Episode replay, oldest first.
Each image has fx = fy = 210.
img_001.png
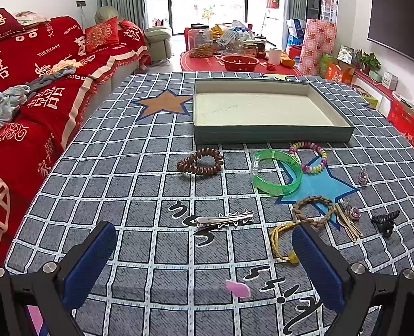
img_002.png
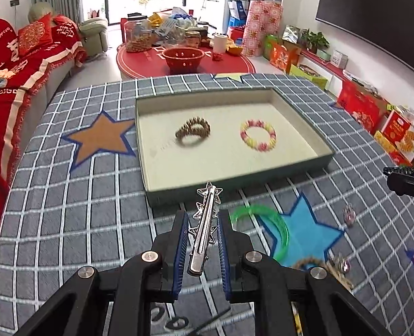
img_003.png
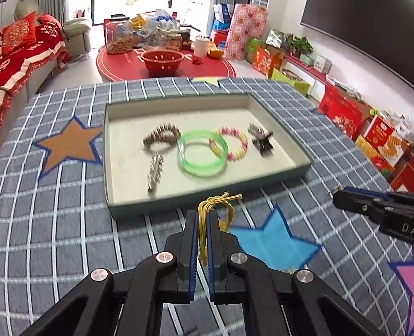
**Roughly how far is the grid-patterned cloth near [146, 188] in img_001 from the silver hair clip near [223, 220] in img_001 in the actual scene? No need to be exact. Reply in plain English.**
roughly 0.1 m

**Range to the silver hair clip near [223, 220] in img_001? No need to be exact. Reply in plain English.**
Estimated at 0.2 m.

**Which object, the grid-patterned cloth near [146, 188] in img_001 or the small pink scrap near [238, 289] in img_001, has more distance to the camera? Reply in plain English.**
The more distant is the grid-patterned cloth.

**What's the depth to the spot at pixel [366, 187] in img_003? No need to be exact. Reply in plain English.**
Approximately 0.3 m.

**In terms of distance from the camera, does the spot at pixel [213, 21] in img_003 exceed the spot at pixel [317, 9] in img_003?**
yes

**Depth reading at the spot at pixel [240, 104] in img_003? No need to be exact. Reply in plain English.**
Depth: 0.4 m.

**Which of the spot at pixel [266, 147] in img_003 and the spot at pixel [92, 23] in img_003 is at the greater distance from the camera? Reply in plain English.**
The spot at pixel [92, 23] in img_003 is deeper.

